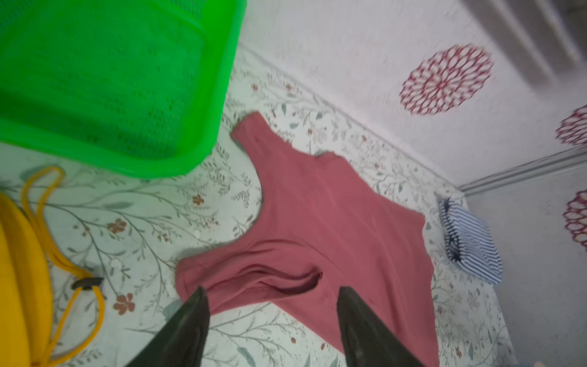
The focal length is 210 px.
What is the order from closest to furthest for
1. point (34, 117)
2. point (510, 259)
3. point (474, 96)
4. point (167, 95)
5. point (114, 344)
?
1. point (114, 344)
2. point (34, 117)
3. point (167, 95)
4. point (474, 96)
5. point (510, 259)

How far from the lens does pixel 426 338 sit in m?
0.388

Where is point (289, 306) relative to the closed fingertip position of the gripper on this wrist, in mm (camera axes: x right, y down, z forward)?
(18, 110, 189)

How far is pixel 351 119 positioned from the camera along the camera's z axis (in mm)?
540

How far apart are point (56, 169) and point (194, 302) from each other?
24.8cm

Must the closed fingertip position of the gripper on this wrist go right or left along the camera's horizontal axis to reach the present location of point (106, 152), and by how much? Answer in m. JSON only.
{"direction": "left", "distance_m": 0.131}

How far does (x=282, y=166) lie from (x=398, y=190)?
0.348 metres

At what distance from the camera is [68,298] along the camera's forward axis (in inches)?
7.46

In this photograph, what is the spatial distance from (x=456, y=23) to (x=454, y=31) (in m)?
0.014

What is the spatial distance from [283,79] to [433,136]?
0.485 metres

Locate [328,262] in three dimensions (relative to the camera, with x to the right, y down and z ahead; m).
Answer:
(0.085, 0.125, 0.341)

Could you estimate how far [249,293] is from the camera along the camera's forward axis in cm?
26.6

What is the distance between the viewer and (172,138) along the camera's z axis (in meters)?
0.288

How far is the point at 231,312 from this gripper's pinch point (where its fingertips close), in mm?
191

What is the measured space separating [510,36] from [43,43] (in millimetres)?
758

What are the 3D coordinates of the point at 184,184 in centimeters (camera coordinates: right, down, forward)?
(-12.4, 0.3, 27.7)

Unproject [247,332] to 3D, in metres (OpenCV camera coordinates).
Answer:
(-0.036, 0.172, 0.250)

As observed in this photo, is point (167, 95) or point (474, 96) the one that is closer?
point (167, 95)

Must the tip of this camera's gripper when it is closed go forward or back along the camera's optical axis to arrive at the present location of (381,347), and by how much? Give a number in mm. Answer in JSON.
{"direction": "back", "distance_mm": 34}

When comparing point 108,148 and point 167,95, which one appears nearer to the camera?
point 108,148

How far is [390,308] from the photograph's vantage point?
1.225ft

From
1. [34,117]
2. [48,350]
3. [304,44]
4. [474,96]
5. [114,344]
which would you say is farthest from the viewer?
[474,96]

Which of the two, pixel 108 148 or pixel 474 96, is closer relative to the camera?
pixel 108 148

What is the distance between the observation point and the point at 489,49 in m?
0.417

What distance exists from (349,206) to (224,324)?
294 mm

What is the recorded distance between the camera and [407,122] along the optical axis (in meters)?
0.584

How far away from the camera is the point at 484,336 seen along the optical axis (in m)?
0.480
